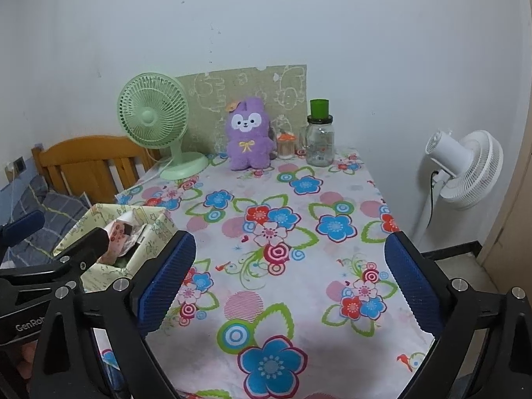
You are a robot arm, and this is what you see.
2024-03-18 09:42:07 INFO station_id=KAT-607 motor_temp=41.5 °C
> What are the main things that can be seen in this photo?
There is a cloth-covered table, a green fan, a white fan, a purple plush toy, a glass jar with a green lid, a basket, a wooden chair back and black gripper arms.
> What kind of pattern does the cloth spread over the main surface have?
It has bright blue, red and pink flowers with green leaf outlines and circles on a pale background.
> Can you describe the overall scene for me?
A table with a colourful cloth stands against a plain, pale wall, with a green fan, a purple plush toy and a glass jar near its back edge. A basket sits on the left in front of a wooden chair back, and a white fan is off to the right. Black gripper arms with blue pads reach in from the bottom corners.
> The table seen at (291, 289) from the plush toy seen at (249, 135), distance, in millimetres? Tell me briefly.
approx 456 millimetres
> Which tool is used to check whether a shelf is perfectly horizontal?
A spirit level
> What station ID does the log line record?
KAT-607
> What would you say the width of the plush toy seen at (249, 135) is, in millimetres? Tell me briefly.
About 122 millimetres across.
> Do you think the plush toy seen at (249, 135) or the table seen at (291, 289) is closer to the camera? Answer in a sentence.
The closer one is the table.
